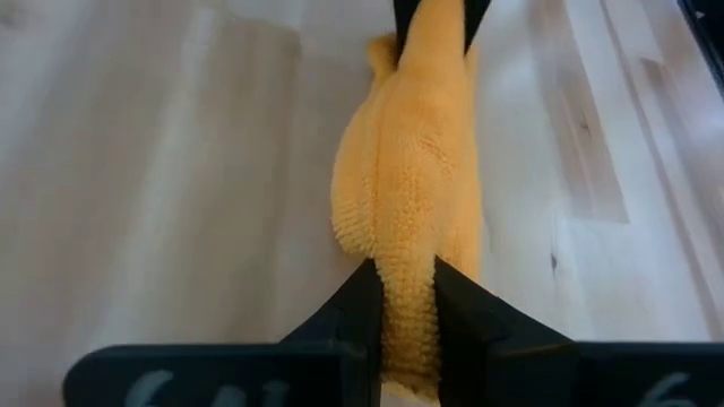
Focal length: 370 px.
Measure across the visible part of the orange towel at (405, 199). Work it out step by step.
Actual size ≈ 4.7 cm
Edge pixels: (332, 199), (480, 199)
Size in pixels = 480 - 332 = 148 px
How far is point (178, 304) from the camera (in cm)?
10.0
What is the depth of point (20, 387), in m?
0.08
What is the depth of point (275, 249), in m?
0.12
